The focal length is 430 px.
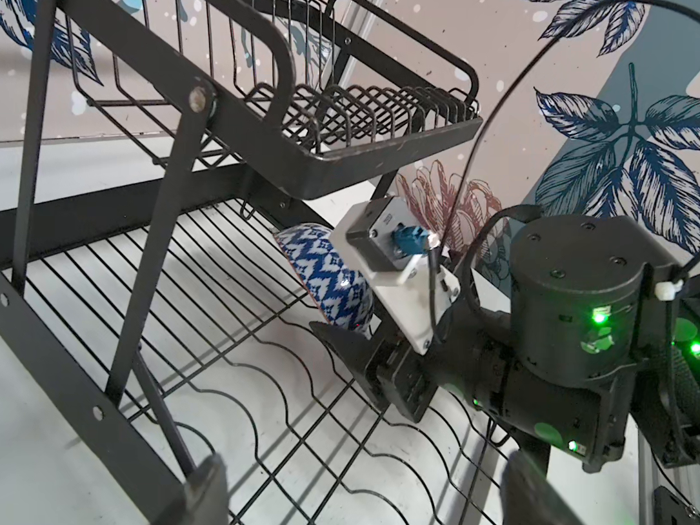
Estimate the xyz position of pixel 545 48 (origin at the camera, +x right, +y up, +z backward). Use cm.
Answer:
(28.8, 29.6, -60.8)

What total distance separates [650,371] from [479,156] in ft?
1.842

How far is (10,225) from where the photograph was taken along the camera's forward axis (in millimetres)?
305

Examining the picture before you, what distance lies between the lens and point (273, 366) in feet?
1.230

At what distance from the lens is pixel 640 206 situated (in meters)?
0.624

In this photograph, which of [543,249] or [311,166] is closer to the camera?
[311,166]

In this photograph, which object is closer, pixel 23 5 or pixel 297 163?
pixel 297 163

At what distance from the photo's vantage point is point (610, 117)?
2.000 feet

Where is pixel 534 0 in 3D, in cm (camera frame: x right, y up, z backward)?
(27.9, 37.1, -61.8)

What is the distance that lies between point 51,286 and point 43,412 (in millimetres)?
98

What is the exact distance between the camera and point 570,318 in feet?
0.650

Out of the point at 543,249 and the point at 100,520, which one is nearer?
the point at 543,249

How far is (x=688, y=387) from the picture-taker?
222 millimetres

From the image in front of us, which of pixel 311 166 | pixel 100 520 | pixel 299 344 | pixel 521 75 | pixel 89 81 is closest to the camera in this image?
pixel 311 166

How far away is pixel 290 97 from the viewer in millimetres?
146

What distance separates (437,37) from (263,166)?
67.5 centimetres

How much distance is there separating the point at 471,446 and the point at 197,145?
0.368 m

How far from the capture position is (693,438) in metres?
0.223

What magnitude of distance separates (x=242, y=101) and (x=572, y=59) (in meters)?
0.630

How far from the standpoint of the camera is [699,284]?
0.848 ft

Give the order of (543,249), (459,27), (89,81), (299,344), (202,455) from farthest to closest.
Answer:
(459,27), (89,81), (299,344), (202,455), (543,249)

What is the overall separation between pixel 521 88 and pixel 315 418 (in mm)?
571

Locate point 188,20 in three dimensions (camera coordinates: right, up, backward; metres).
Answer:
(-0.217, 0.305, -0.565)
